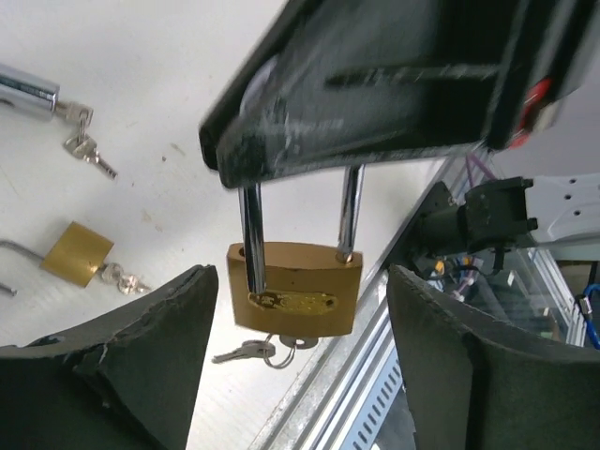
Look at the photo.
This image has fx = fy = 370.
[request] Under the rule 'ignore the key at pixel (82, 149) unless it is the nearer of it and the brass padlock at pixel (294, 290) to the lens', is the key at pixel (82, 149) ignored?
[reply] yes
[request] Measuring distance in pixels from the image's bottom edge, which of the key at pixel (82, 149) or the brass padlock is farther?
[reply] the key
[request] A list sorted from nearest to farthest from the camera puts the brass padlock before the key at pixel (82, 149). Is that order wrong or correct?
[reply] correct
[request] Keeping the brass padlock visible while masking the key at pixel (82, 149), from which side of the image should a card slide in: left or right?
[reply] left
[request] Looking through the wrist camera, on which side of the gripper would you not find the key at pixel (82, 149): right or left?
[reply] right
